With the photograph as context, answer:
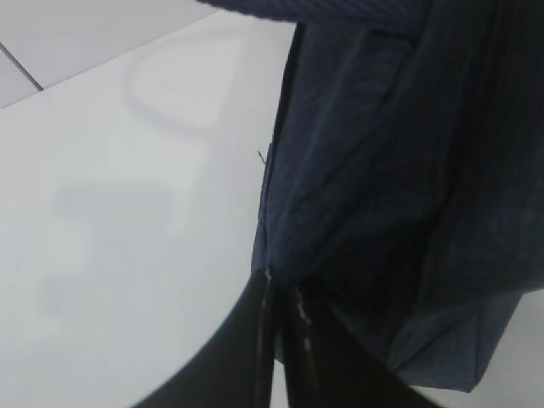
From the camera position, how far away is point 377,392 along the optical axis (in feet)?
0.23

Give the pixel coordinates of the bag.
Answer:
[382, 170]

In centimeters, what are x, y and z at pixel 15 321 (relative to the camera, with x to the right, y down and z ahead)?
(-21.9, 11.2, 36.0)

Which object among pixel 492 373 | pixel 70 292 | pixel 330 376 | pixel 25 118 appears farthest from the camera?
pixel 25 118

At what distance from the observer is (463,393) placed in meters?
0.26

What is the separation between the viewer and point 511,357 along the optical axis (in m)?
0.26

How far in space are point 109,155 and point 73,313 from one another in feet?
0.53

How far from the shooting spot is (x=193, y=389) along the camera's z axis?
0.226 feet

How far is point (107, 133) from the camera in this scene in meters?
0.45

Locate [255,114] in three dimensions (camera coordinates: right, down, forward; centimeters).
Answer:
(-1.6, -7.5, 41.3)

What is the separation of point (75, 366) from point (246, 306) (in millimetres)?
289

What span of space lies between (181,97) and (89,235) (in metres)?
0.17

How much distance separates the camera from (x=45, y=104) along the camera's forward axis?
1.654 ft

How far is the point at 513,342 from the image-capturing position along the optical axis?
0.861ft

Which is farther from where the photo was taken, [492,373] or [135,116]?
[135,116]

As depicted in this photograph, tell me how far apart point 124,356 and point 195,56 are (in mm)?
324

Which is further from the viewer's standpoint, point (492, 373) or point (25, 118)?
point (25, 118)

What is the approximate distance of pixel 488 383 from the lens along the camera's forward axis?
255 mm
